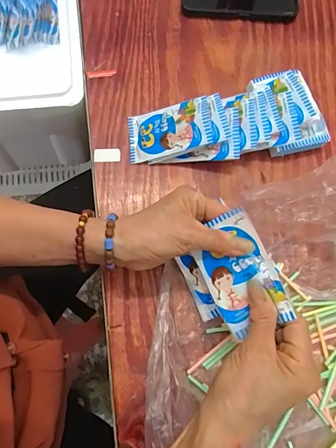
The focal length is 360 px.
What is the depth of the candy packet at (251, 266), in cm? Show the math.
Edge pixels: (229, 210), (282, 325)
True size ≈ 11.5 cm
Size in the image = sqrt((282 - 229)^2 + (325 - 210)^2) = 127 px
Distance from the camera = focal length * true size / size in the image = 360 * 11.5 / 127 = 32.6 cm
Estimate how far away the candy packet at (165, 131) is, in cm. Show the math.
Edge pixels: (129, 144), (210, 119)
True size ≈ 10.4 cm
Size in the image = sqrt((210 - 129)^2 + (144 - 119)^2) = 85 px
Distance from the camera = focal length * true size / size in the image = 360 * 10.4 / 85 = 44.0 cm
